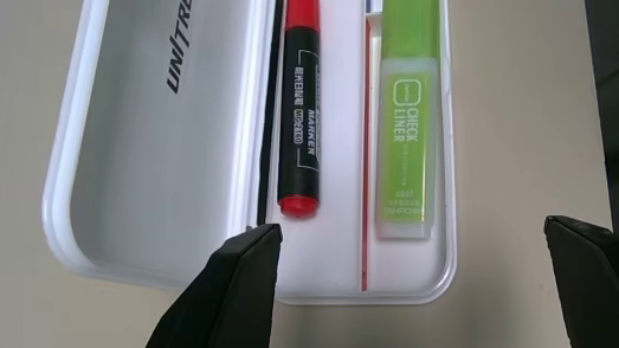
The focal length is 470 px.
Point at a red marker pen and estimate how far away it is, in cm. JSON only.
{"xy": [298, 146], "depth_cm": 20.9}
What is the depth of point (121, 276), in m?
0.14
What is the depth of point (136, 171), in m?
0.15
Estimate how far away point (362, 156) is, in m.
0.22
